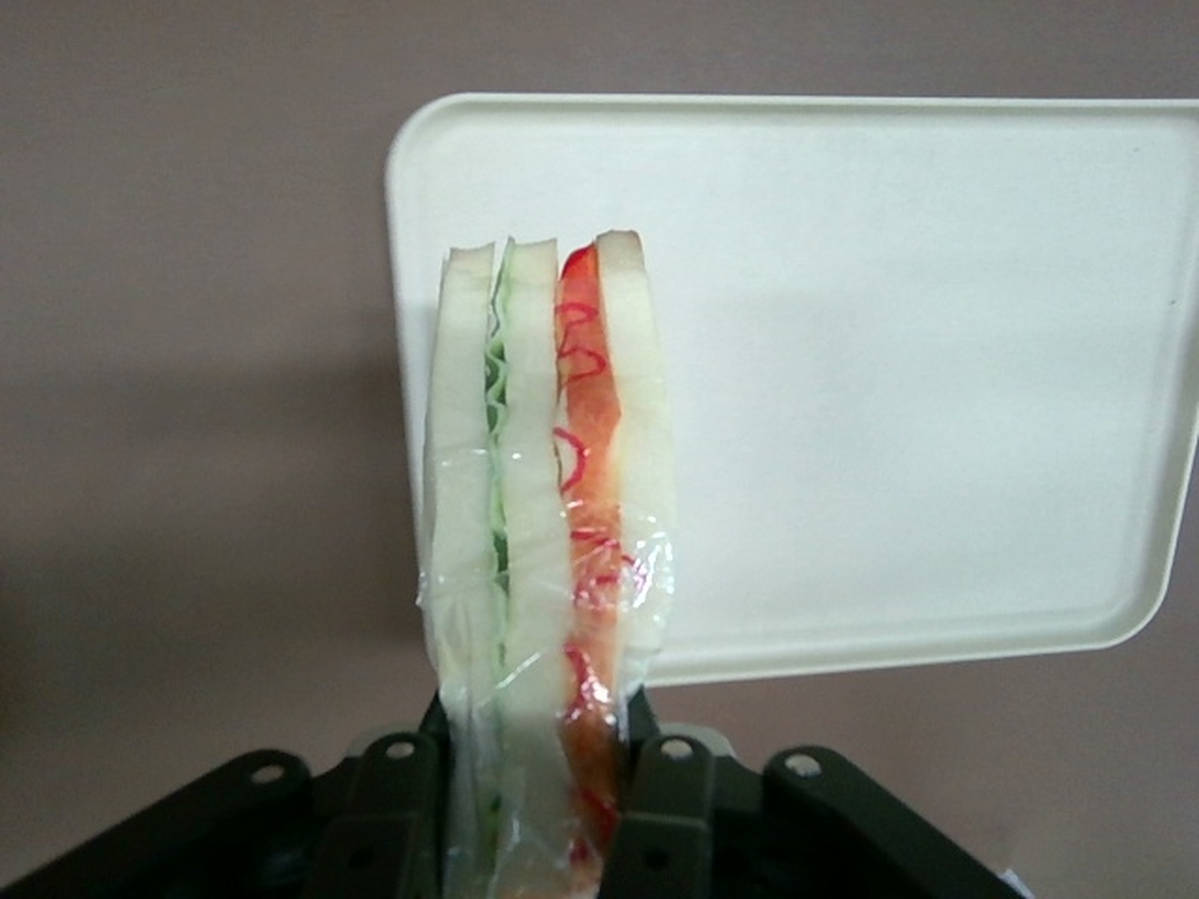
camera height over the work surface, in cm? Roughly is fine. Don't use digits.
Thirty-two centimetres.
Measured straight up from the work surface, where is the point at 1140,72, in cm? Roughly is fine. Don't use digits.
Zero centimetres.
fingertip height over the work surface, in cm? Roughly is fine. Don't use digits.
Eighteen centimetres.
